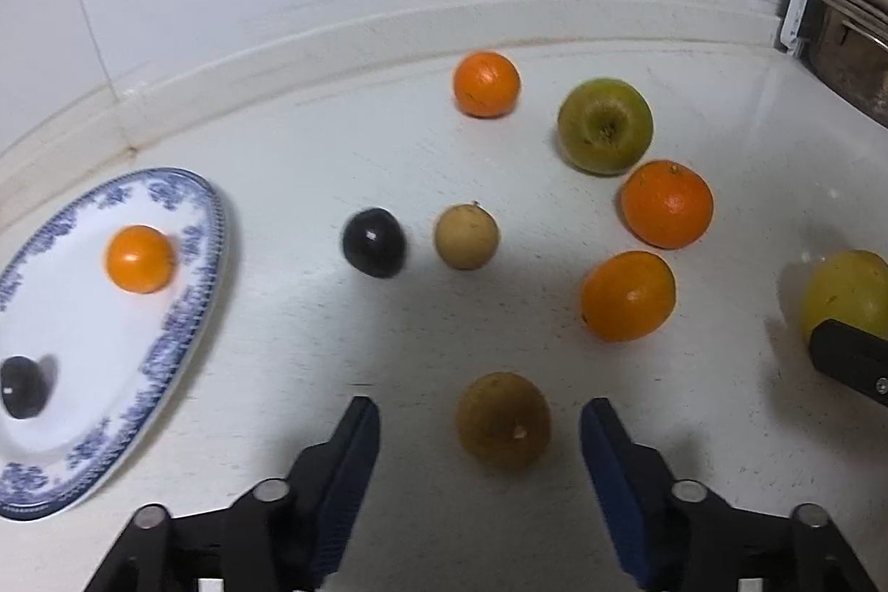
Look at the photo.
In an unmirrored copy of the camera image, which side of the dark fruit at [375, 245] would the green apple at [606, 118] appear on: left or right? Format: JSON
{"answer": "right"}

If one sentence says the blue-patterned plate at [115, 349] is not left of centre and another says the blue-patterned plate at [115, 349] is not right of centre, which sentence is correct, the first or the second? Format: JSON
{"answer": "the second"}

